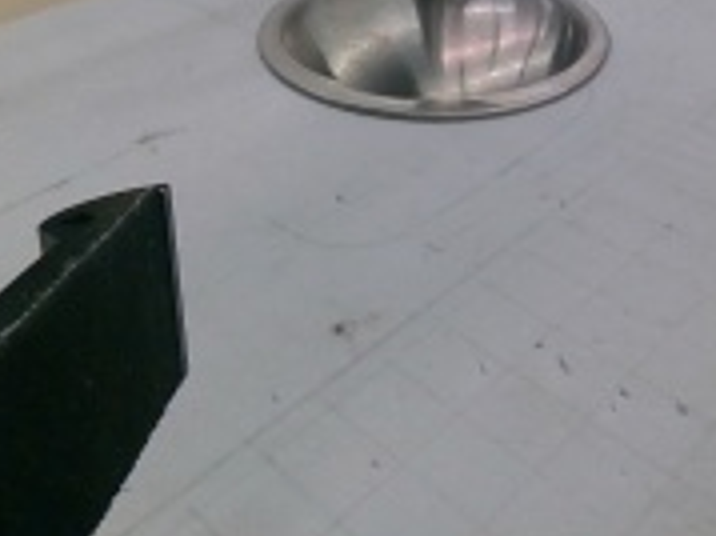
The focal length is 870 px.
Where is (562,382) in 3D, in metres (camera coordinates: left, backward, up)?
(-0.052, -0.220, -0.029)

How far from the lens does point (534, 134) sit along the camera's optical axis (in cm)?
30.9

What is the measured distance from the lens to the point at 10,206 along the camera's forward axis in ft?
0.95

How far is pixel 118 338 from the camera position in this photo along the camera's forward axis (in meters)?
0.09

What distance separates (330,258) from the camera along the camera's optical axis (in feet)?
0.86

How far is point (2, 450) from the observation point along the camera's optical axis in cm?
7.1

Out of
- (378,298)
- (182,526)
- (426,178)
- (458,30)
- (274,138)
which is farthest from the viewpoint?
(458,30)

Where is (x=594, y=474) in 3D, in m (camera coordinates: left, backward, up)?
(-0.055, -0.200, -0.047)

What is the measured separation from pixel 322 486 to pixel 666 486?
7.8 centimetres

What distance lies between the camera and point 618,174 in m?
0.29

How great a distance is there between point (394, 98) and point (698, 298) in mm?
139

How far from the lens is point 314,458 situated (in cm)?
20.8

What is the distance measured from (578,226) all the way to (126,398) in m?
0.20

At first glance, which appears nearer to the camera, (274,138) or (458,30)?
(274,138)

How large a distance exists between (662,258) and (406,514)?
0.12m

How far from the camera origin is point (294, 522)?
0.20 metres

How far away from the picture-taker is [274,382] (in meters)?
0.23

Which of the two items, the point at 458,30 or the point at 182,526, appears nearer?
the point at 182,526

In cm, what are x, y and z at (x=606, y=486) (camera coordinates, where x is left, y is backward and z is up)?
(-5.7, -19.7, -4.9)

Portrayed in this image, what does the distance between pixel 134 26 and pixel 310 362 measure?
0.729 feet

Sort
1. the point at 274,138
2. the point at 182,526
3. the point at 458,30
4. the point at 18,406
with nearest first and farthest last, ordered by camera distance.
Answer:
the point at 18,406 < the point at 182,526 < the point at 274,138 < the point at 458,30

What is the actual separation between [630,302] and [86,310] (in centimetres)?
18.7

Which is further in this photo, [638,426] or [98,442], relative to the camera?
[638,426]
